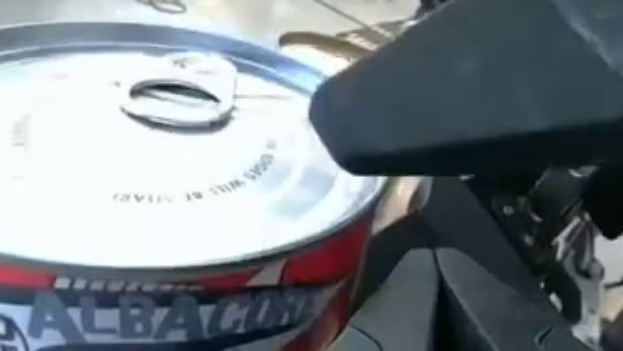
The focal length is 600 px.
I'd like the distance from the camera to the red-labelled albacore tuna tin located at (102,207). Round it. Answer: Estimated at 0.09 m.
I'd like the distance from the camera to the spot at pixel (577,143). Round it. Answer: Estimated at 0.07 m.
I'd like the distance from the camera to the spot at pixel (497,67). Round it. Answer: Estimated at 0.07 m.
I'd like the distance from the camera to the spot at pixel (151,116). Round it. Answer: Estimated at 0.11 m.
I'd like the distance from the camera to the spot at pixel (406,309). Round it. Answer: Estimated at 0.08 m.
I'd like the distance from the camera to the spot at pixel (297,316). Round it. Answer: Estimated at 0.10 m.
